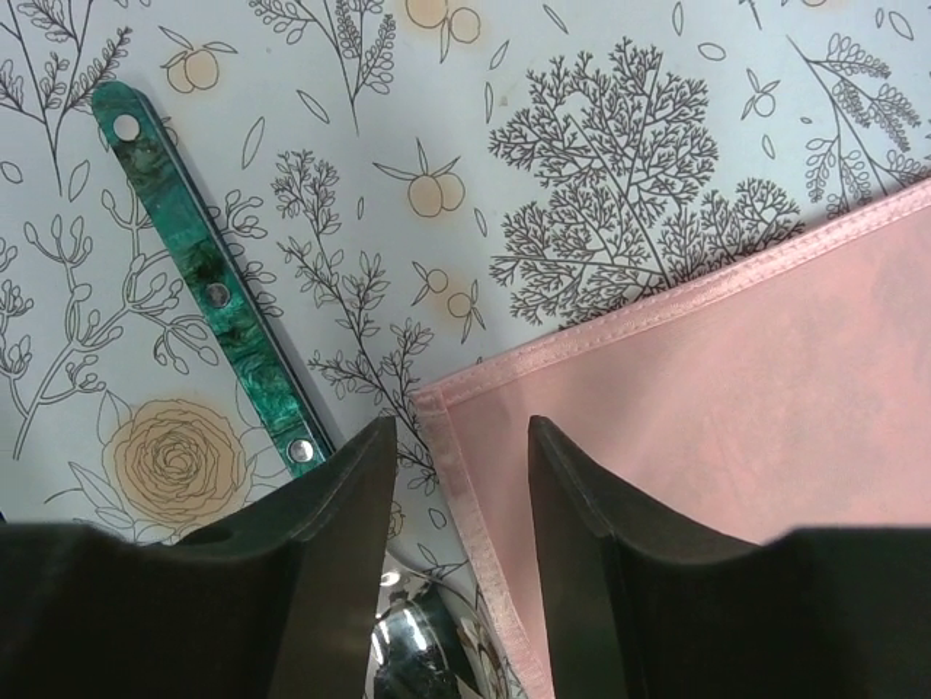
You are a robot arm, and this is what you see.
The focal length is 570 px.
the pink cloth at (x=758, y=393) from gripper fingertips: 0.088 m.
